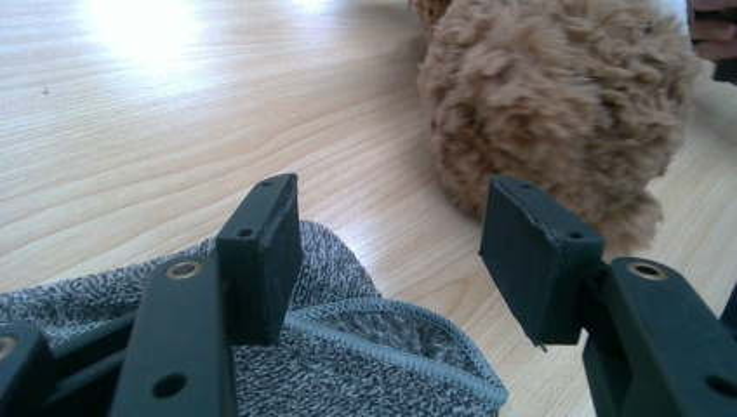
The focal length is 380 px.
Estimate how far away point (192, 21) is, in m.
0.268
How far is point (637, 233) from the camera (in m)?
0.199
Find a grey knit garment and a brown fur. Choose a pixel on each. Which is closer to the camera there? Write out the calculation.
Grey knit garment: at (372, 358), depth ≈ 13.0 cm
Brown fur: at (557, 77), depth ≈ 16.0 cm
Compare the depths: 13.0 < 16.0
Closer: grey knit garment
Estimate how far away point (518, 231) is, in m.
0.091
